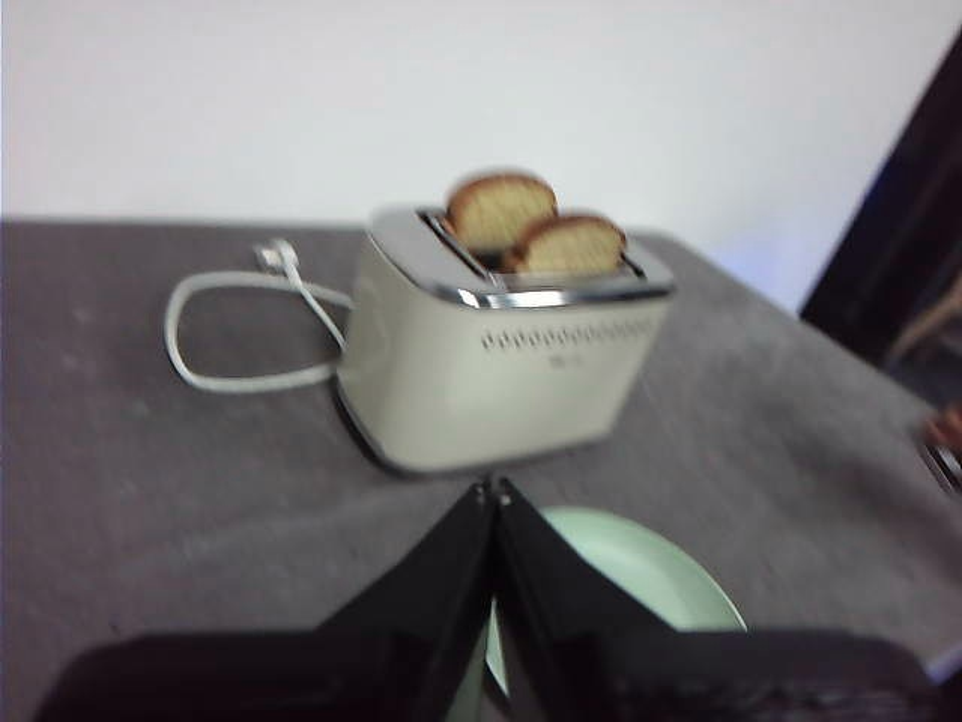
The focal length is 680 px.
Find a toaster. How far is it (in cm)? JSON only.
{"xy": [496, 369], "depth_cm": 48.9}
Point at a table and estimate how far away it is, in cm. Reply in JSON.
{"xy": [227, 322], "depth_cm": 65.8}
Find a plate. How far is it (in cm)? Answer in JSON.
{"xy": [647, 564], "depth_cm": 51.5}
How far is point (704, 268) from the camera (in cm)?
116.2
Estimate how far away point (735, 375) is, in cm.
85.8
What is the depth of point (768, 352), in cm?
94.2
